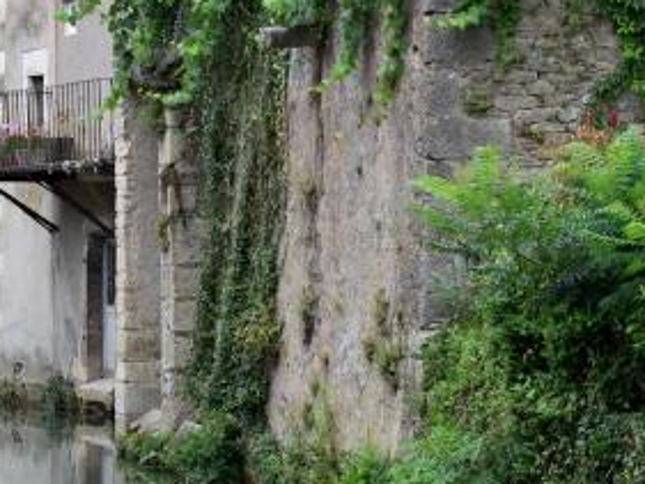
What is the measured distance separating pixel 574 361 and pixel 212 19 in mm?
6046

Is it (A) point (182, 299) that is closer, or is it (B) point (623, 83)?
(B) point (623, 83)

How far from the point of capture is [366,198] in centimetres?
1901

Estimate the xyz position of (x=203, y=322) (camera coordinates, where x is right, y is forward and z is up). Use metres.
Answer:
(-0.95, 22.39, -0.64)

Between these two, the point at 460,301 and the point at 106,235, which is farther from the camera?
the point at 106,235

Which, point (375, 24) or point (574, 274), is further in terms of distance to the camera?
point (375, 24)

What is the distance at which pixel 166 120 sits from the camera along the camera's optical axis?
23.5 meters

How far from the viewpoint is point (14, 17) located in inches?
1242

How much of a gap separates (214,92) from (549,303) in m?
7.26

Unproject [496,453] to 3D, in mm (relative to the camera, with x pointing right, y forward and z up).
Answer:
(989, 15959, -1198)

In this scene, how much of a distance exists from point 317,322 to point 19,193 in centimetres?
1182

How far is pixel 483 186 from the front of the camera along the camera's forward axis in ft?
52.2

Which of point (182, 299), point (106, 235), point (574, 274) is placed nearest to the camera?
point (574, 274)

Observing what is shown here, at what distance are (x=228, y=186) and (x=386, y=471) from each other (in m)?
4.87

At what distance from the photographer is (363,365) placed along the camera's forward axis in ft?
62.0

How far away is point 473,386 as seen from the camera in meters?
16.7

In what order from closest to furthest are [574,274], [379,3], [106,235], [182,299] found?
[574,274] < [379,3] < [182,299] < [106,235]

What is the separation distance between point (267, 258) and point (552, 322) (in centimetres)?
579

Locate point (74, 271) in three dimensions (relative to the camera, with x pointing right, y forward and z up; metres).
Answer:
(-2.64, 30.06, -0.32)

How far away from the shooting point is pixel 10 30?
31779 mm

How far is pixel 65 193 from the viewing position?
97.2 ft

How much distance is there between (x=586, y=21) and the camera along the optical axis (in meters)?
18.1

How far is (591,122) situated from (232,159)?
481cm
